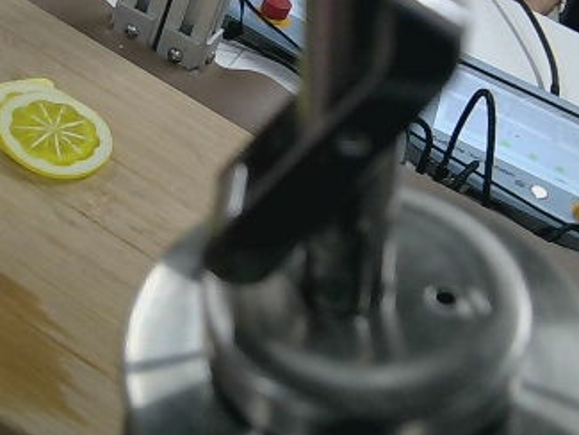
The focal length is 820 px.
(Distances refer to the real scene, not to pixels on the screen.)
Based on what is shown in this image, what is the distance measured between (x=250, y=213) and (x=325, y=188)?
0.014 m

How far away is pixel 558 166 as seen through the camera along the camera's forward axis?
0.794 m

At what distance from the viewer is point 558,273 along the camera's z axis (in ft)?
0.537

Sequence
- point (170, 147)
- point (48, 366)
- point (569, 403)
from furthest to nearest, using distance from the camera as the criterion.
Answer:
1. point (170, 147)
2. point (48, 366)
3. point (569, 403)

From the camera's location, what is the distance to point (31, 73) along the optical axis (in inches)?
17.74

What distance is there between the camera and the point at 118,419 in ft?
1.061

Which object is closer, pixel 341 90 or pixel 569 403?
pixel 341 90

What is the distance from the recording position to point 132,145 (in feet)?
1.445

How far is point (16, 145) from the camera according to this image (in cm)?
39.2

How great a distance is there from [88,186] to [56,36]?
12.8 cm

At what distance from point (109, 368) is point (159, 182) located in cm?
11.9

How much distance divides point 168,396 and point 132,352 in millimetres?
12

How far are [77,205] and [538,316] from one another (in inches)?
11.12

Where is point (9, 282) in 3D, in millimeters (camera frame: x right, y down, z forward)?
(-118, 27, 348)

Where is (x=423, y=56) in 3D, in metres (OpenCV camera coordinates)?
(0.018, -0.022, 0.112)

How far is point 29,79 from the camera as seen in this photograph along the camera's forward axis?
1.470 ft

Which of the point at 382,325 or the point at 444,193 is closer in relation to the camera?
the point at 382,325

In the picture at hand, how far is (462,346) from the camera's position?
0.140 m

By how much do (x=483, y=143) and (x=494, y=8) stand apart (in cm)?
41.5

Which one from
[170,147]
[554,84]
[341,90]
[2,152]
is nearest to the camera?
[341,90]

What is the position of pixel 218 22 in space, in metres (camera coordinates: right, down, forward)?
(-0.046, -0.127, 0.528)

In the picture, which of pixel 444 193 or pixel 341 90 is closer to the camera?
pixel 341 90

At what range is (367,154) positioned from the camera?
0.123 m
